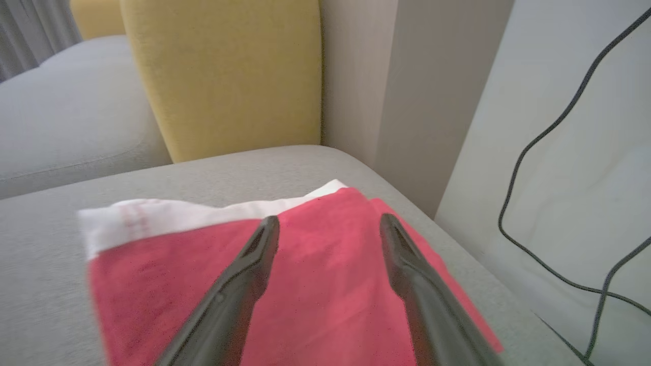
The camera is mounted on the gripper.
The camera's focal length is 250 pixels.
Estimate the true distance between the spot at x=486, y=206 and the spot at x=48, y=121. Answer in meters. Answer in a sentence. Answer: They're about 0.899m apart.
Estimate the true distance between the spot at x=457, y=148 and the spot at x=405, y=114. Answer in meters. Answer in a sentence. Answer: They're about 0.196m apart.
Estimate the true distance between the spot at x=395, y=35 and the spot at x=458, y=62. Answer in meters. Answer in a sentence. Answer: They're about 0.144m apart.
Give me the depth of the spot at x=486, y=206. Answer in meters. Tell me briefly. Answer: Close to 0.512m.
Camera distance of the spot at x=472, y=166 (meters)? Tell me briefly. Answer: Maybe 0.521m.
